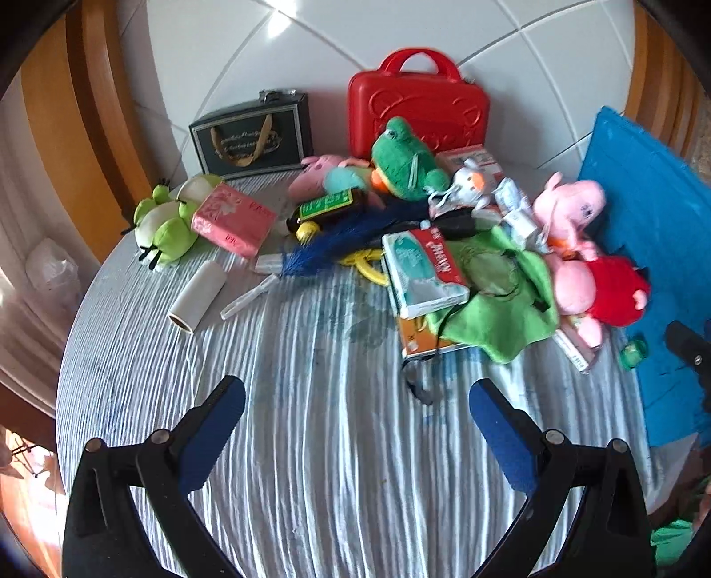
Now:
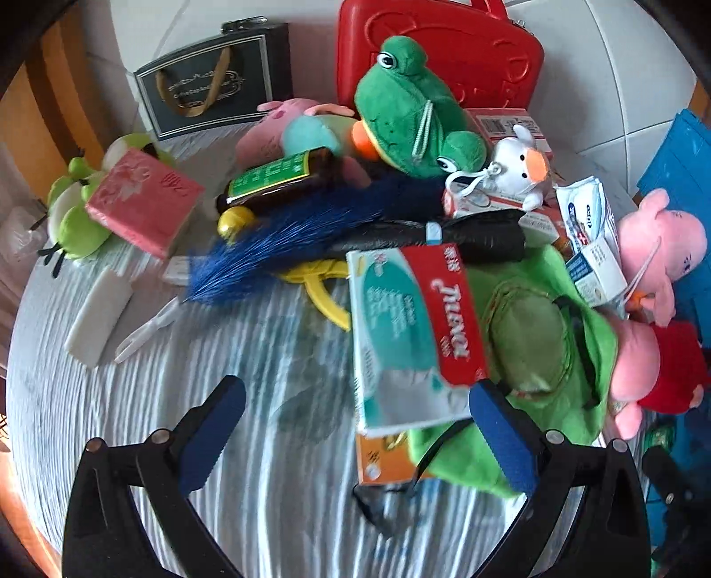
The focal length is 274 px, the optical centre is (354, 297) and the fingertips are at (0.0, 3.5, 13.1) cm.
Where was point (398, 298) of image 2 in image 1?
[412, 251]
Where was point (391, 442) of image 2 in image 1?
[420, 326]
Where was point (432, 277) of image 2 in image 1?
[427, 241]
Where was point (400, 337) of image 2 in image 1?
[415, 266]
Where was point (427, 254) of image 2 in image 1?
[423, 233]
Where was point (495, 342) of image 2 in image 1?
[466, 270]
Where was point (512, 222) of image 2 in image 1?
[466, 214]
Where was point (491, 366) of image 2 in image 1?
[465, 280]
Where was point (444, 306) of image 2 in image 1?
[434, 252]
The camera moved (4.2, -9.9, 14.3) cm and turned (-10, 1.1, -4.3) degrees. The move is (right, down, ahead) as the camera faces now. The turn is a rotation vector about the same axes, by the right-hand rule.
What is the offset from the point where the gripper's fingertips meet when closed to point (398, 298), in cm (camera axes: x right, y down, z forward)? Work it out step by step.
Same point in image 1: (412, 251)
Lens distortion: small
Corrected for the turn = (412, 251) rotated by (10, -1.1, 4.3) degrees = (414, 205)
Parallax in y = 205 - 298 = -93 px
Pixels from centre = 205 - 297 = -92 px
Depth = (focal length * move down - pixels from centre * move ahead) / parallax = (274 * (-9.9) - (-92) * 14.3) / (-93) = (-2712.6 - (-1315.6)) / (-93) = -1397 / (-93) = 15.0 cm
Right of the camera = (x - centre x) * depth / focal length = (398 - 354) * 15.0 / 274 = 2.4 cm
Down from the camera = (y - centre y) * depth / focal length = (298 - 297) * 15.0 / 274 = 0.1 cm
Offset = (right, down, depth) - fingertips = (2.4, 0.1, 15.0) - (0.0, 3.5, 13.1) = (2.4, -3.4, 1.9) cm
Between the fingers? no
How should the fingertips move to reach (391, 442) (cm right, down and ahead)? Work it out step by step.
Same point in image 1: (420, 326)
Lens distortion: too large to triangulate
Depth by eye ≈ 14.5 cm
Right of the camera ≈ 2.2 cm
Down from the camera ≈ 8.6 cm
Offset = (right, down, depth) - fingertips = (2.2, 8.6, 14.5) - (0.0, 3.5, 13.1) = (2.2, 5.1, 1.4) cm
Between the fingers? no
